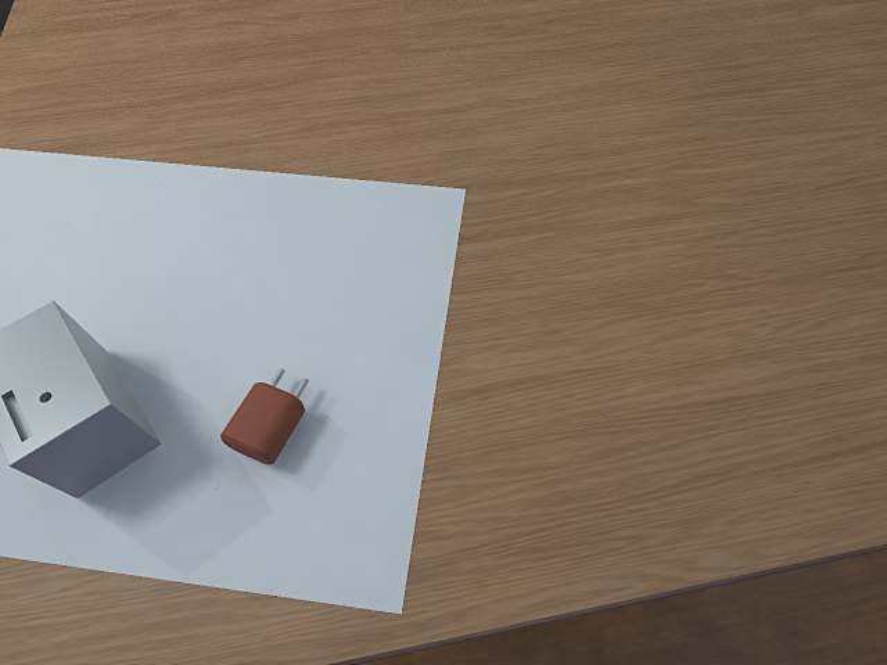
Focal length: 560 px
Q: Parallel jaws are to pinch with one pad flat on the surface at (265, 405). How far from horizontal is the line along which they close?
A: 90°
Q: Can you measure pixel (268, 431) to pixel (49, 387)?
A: 12.4 centimetres
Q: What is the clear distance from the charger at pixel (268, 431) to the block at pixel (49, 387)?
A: 4.6 centimetres
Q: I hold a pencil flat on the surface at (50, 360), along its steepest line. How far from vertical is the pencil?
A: 90°
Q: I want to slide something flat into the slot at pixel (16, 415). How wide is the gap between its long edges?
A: 0.6 centimetres
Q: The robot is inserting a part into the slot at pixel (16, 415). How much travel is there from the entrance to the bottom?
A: 0.5 centimetres
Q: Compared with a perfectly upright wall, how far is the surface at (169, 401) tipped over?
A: 90°
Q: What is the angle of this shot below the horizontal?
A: 59°
